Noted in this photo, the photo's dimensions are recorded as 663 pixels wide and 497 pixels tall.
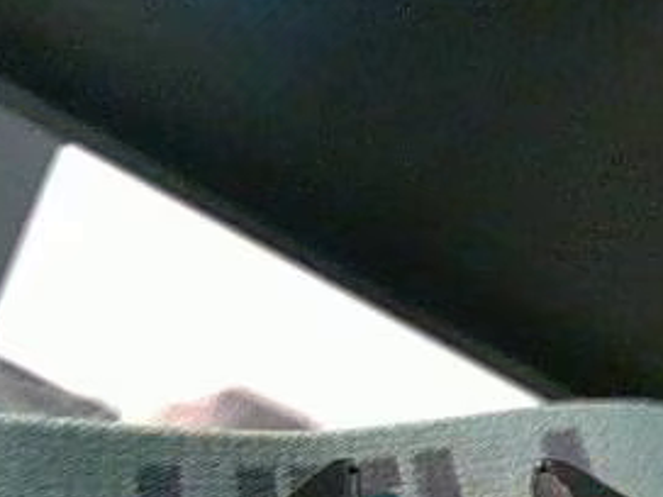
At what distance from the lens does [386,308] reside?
1.082 meters

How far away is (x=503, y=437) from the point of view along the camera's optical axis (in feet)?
0.415

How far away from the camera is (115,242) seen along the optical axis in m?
1.076

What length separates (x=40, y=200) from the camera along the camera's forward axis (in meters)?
1.069

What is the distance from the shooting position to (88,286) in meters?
1.096

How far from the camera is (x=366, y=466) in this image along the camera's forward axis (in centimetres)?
11.8

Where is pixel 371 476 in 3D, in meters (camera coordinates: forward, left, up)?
(0.117, -0.005, -0.028)

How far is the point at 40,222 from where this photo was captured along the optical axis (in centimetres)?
107.7

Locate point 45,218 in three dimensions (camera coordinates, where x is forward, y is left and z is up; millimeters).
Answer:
(1074, 306, 31)

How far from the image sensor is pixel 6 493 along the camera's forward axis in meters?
0.102

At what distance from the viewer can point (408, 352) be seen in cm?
108.4
